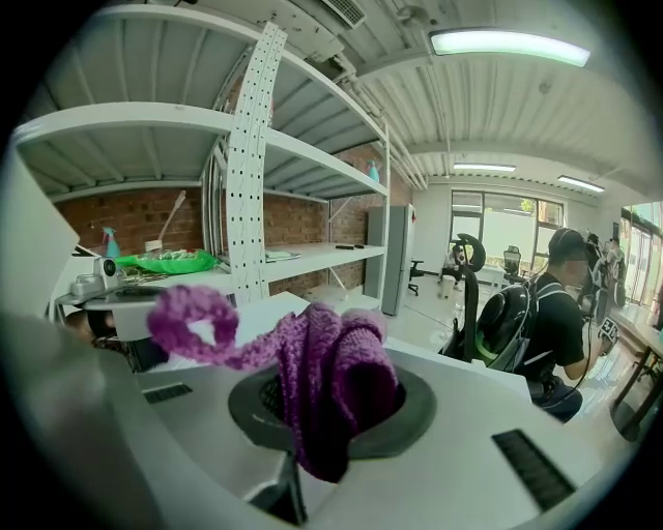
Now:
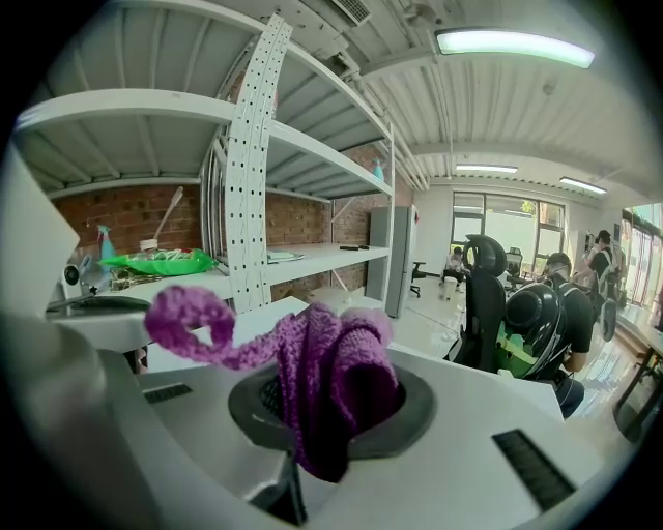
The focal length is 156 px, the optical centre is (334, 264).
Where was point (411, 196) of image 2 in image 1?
[410, 195]
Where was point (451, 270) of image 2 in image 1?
[449, 269]
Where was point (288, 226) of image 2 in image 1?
[286, 226]
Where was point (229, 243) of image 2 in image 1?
[230, 244]
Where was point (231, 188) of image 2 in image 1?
[231, 194]
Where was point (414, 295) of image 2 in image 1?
[413, 293]
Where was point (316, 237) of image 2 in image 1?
[314, 236]
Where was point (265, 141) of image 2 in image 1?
[262, 149]
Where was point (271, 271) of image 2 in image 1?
[270, 269]
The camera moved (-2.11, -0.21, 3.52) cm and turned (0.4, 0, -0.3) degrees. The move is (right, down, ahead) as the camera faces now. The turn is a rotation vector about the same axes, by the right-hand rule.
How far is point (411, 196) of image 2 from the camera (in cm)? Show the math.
In image 1: (410, 195)
Lens distortion: too large to triangulate
Estimated depth ~ 395.7 cm
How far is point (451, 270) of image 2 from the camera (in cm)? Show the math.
In image 1: (449, 269)
Lens distortion: too large to triangulate
Estimated depth ~ 300.7 cm
